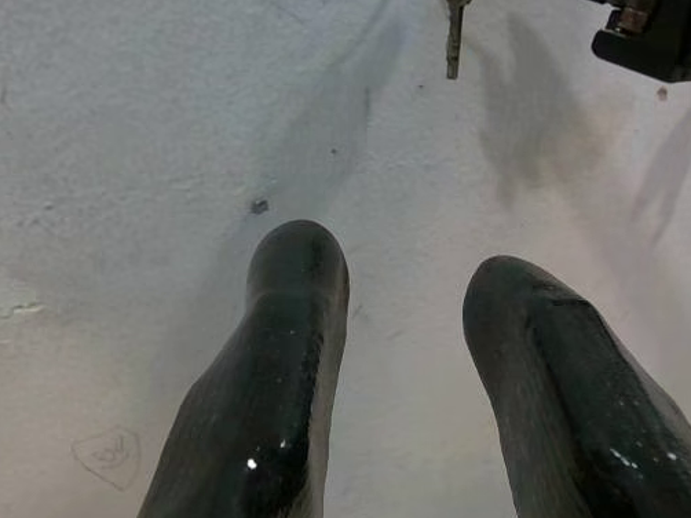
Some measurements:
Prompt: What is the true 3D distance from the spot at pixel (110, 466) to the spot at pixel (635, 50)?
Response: About 30.0 cm.

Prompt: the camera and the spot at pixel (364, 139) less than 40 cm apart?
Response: Yes.

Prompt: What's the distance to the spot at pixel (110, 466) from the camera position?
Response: About 29.4 cm.

